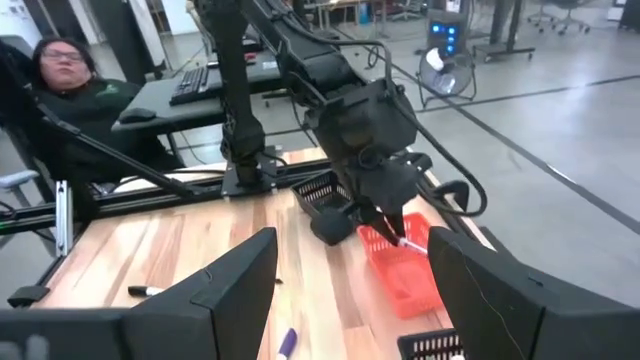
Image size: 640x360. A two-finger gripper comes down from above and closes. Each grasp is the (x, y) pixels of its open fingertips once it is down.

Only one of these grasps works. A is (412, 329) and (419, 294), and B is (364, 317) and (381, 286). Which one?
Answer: A

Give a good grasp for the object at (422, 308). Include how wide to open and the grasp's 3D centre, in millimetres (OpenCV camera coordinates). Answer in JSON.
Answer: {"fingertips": [[398, 329], [405, 295]], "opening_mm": 54, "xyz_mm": [107, 170, 422]}

